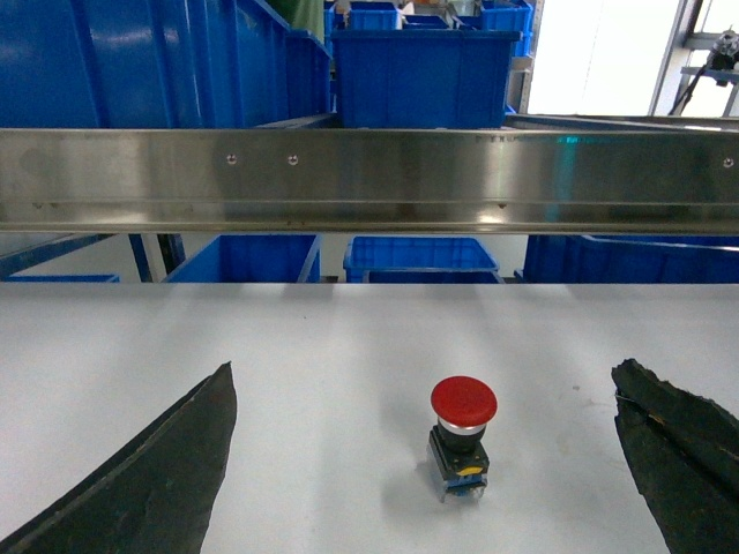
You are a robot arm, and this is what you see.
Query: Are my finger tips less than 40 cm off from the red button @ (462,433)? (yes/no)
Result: Yes
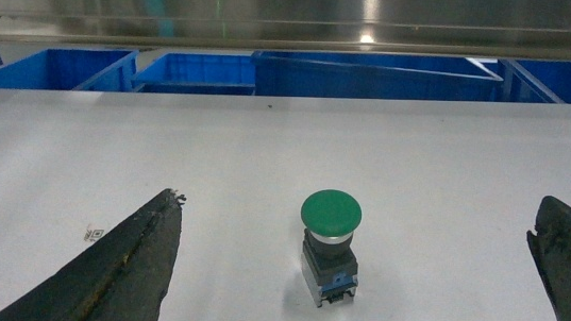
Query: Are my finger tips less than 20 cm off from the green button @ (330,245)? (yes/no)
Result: Yes
